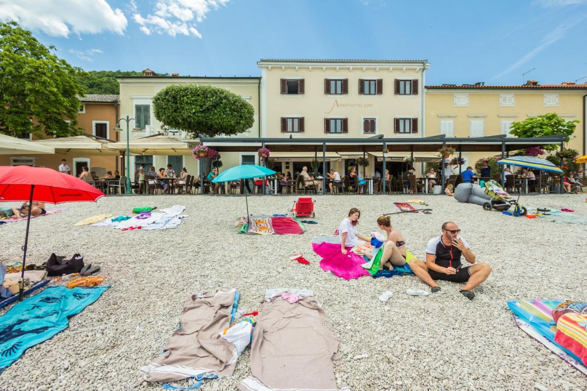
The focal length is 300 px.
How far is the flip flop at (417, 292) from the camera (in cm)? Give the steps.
Edges: (406, 292), (429, 293)
Physical size ≈ 29.3 cm
Apparent size = √((429 - 406)² + (293 - 292)²) = 23 px
Depth = focal length · physical size / apparent size = 300 · 29.3 / 23 = 382.2 cm
